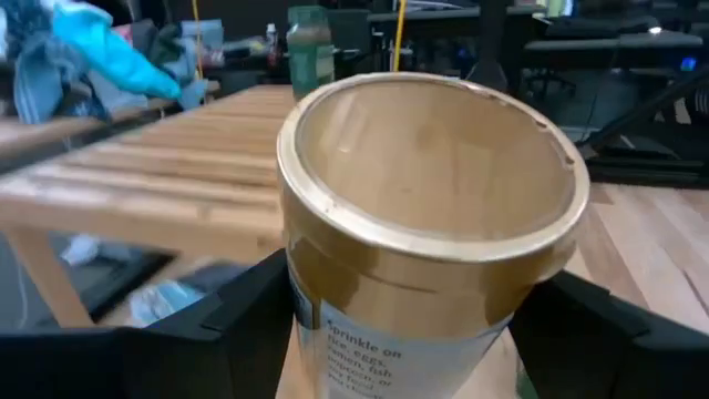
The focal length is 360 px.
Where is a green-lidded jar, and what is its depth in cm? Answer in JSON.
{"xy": [308, 33], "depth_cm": 42.7}
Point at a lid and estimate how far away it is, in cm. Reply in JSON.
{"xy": [429, 165], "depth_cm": 10.5}
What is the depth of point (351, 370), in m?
0.08
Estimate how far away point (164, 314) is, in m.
0.34
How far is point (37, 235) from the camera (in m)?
0.29
